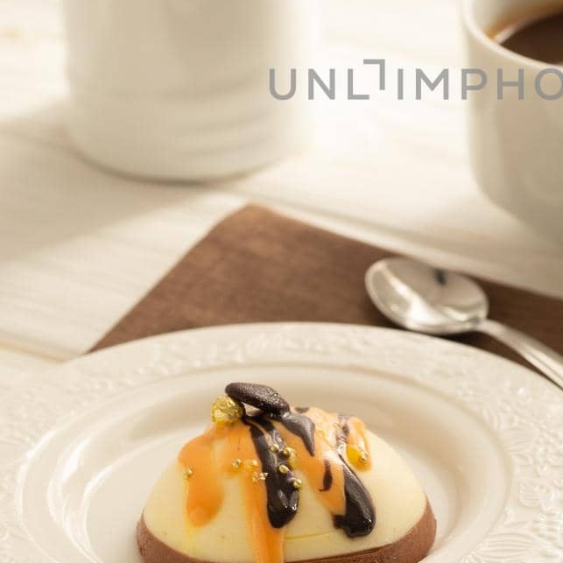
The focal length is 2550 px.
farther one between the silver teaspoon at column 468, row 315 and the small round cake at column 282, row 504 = The silver teaspoon.
